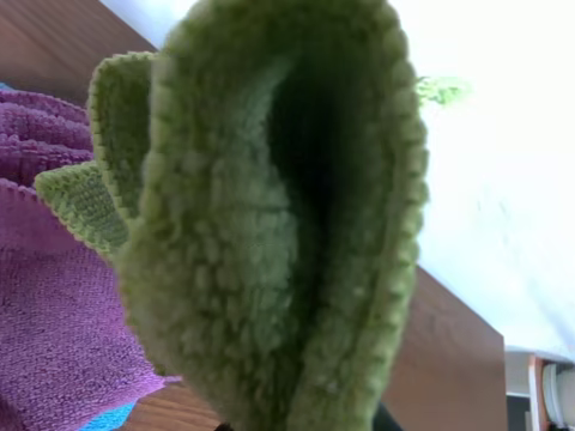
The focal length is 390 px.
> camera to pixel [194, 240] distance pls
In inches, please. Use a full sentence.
The distance from the camera to pixel [194, 240] is 2.6 in.
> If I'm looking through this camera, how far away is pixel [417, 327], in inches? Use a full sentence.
Pixel [417, 327] appears at a camera distance of 24.0 in.
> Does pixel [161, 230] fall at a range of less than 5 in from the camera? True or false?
True.
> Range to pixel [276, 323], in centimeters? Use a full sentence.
From the lens, pixel [276, 323] is about 7.2 cm away.
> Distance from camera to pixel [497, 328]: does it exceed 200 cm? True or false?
False.
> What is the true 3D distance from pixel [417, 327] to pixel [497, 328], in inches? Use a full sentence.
The distance of pixel [417, 327] from pixel [497, 328] is about 20.7 in.
